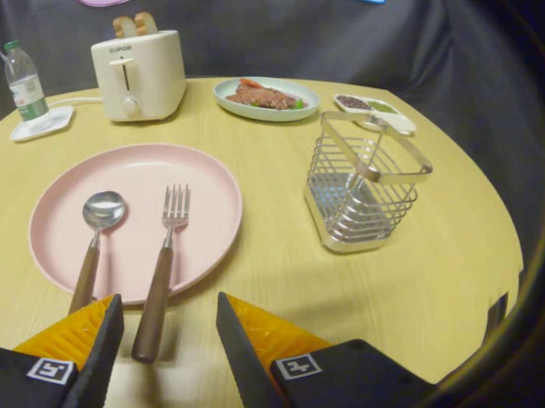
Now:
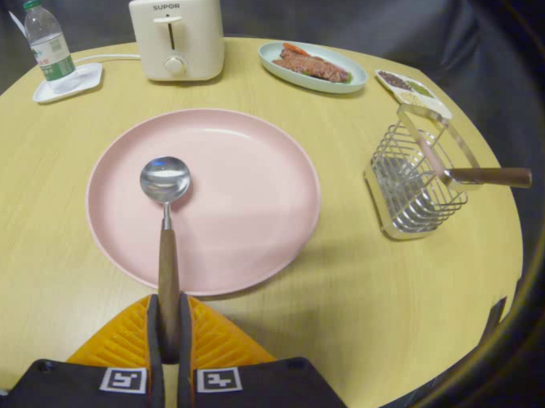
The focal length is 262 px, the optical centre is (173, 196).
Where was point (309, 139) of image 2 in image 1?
[249, 166]
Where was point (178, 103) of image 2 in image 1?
[131, 141]
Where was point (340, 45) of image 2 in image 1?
[303, 75]
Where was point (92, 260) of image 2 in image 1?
[34, 275]
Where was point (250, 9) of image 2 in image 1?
[214, 47]
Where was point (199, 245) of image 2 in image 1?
[124, 263]
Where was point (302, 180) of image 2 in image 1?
[228, 201]
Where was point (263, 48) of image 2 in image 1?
[220, 85]
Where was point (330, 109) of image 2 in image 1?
[278, 137]
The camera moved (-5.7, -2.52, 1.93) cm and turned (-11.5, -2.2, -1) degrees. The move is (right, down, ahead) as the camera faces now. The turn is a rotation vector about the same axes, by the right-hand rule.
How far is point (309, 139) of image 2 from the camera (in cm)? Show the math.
Same point in image 1: (249, 166)
Lens distortion: too large to triangulate
Estimated depth ≈ 28.4 cm
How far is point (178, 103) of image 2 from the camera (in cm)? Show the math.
Same point in image 1: (131, 141)
Lens distortion: too large to triangulate
Estimated depth ≈ 36.4 cm
